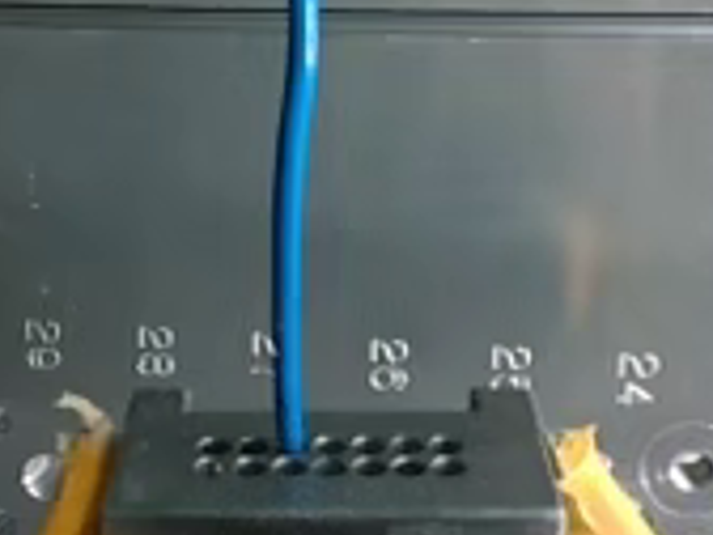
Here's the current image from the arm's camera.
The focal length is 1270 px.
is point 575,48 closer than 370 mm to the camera yes
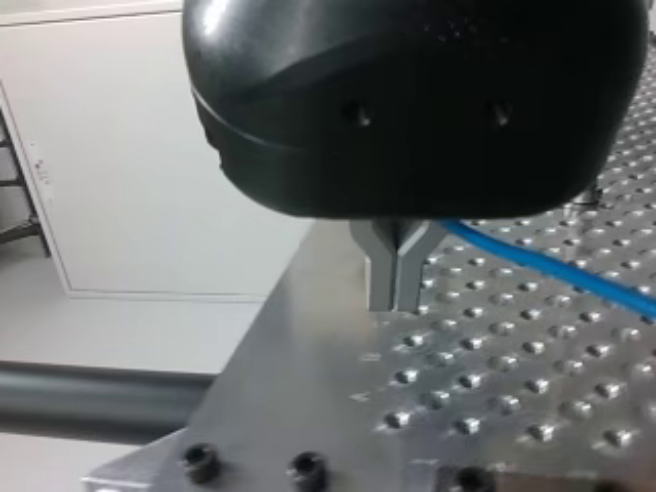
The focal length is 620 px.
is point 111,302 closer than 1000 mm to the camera no
